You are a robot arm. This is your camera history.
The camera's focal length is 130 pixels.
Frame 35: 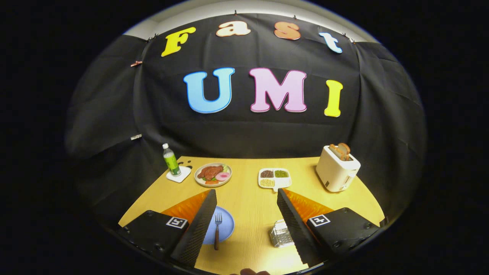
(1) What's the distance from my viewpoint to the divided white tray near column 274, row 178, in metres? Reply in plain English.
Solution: It's 0.566 m away.
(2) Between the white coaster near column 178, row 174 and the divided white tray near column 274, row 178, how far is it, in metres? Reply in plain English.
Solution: It comes to 0.523 m.
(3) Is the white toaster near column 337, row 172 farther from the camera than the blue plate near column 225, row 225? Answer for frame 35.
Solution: Yes.
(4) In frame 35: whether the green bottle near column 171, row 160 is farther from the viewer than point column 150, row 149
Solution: No.
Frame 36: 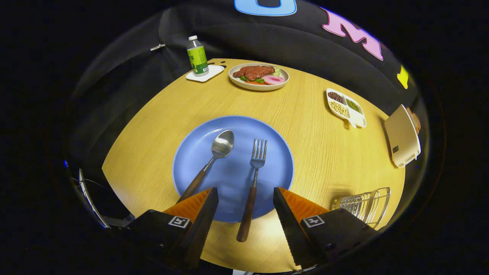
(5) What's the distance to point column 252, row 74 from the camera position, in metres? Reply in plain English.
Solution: The depth is 0.347 m.
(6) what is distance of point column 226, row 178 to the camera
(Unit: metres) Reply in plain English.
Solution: 0.198 m, roughly.
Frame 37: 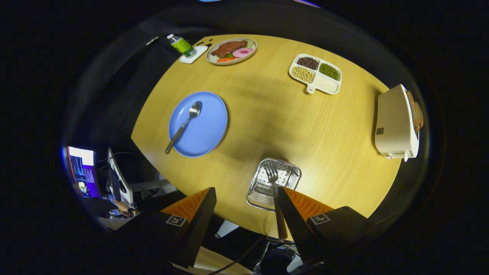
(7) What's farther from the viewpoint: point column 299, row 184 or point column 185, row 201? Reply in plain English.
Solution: Point column 299, row 184 lies farther out.
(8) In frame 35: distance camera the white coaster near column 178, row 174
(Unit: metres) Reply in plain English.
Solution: I'd say 0.619 m.
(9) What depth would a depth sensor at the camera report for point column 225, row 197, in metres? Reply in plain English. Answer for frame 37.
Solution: I'd estimate 0.301 m.
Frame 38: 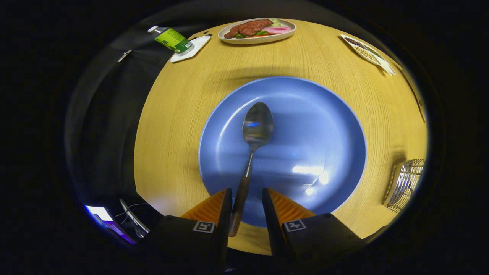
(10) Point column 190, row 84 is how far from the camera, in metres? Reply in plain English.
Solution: 0.220 m, roughly.
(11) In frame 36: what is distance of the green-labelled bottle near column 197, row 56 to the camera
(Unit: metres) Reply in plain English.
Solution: 0.313 m or so.
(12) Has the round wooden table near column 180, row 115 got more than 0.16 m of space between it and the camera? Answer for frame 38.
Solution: Yes.
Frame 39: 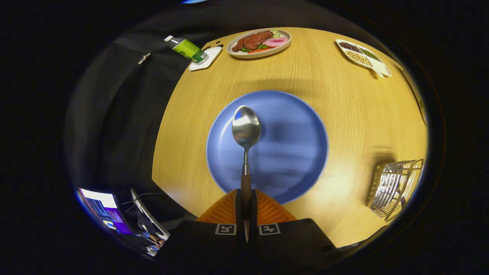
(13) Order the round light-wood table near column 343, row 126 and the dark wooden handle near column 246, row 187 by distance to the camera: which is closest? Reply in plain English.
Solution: Looks like the dark wooden handle.
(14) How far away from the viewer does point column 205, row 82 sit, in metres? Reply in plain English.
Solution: Approximately 0.317 m.
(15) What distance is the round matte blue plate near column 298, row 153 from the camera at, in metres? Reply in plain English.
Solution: It's roughly 0.180 m from the lens.
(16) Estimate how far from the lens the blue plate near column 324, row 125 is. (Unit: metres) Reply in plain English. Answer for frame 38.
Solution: Around 0.134 m.
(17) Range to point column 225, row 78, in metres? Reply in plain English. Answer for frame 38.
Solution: The depth is 0.194 m.
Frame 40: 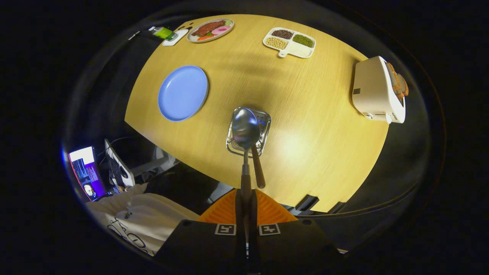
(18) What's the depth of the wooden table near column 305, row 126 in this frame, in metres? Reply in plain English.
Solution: I'd say 0.308 m.
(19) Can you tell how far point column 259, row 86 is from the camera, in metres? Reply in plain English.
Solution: Around 0.307 m.
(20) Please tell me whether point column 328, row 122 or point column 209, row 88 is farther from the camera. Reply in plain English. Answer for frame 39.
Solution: point column 209, row 88
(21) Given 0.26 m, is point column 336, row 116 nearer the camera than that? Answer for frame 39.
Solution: Yes.
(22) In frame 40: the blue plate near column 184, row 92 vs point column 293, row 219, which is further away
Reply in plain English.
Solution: That would be the blue plate near column 184, row 92.
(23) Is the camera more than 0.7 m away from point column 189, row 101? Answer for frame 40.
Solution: No.
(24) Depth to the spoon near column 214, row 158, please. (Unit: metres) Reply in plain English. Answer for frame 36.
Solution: Depth: 0.213 m.
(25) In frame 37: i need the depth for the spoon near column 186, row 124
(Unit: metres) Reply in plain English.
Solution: Roughly 0.340 m.
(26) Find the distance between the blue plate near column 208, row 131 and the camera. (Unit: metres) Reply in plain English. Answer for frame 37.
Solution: About 0.327 m from the camera.
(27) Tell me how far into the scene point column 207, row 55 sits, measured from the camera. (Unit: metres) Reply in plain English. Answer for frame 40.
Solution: Somewhere near 0.306 m.
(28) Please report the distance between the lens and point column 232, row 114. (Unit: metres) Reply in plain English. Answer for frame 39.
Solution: I'd estimate 0.229 m.
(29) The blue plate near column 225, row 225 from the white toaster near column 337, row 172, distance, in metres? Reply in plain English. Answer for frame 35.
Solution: Close to 0.469 m.
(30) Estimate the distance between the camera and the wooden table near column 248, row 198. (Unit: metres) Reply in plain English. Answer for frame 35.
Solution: About 0.468 m.
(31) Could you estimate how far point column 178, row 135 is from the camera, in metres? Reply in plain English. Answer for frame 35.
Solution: Maybe 0.773 m.
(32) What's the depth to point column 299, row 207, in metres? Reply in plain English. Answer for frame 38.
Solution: Roughly 0.091 m.
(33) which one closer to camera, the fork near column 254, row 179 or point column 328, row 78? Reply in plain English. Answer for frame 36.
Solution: The fork near column 254, row 179.
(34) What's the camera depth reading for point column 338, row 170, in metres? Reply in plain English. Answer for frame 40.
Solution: Close to 0.313 m.
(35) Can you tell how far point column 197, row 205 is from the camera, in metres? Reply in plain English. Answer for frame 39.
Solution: Point column 197, row 205 sits about 0.258 m away.
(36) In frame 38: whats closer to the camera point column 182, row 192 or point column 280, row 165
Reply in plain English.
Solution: Point column 280, row 165 is the nearer one.
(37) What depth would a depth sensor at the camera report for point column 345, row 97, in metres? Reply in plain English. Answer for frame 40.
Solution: Estimated at 0.269 m.
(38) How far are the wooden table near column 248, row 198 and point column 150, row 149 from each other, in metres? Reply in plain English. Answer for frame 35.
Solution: Somewhere around 0.884 m.
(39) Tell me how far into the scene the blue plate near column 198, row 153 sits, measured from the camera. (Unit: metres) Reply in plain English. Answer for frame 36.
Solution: Around 0.219 m.
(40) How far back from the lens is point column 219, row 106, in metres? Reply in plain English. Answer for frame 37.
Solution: Roughly 0.325 m.
